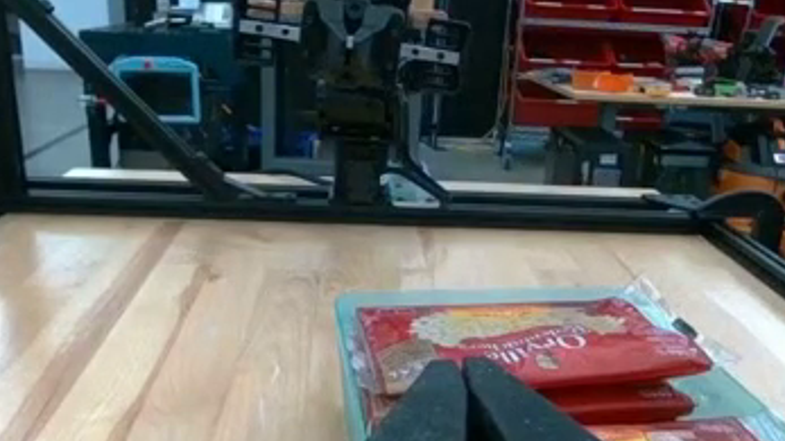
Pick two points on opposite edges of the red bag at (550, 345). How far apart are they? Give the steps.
Real span ≈ 16.0 cm
Edges: (368, 352), (692, 340)
Span in the image = √((692 - 368)² + (352 - 340)²) = 324 px
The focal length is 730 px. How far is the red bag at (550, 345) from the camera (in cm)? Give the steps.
Depth = focal length × real span / span in the image = 730 × 16.0 / 324 = 36.0 cm
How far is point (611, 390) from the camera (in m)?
0.341
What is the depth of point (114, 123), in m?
2.824
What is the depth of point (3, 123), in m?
0.711
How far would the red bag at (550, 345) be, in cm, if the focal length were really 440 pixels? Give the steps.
Depth = focal length × real span / span in the image = 440 × 16.0 / 324 = 21.7 cm
